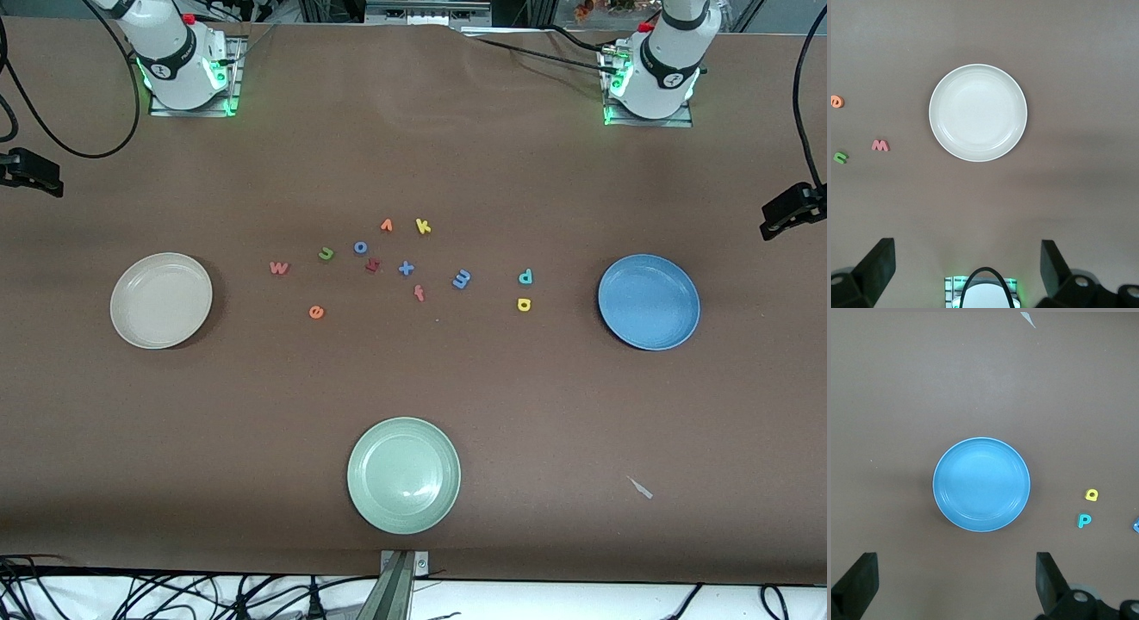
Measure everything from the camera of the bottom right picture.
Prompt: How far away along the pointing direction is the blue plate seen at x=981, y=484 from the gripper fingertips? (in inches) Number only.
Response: 15.6

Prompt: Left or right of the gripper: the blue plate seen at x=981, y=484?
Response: right

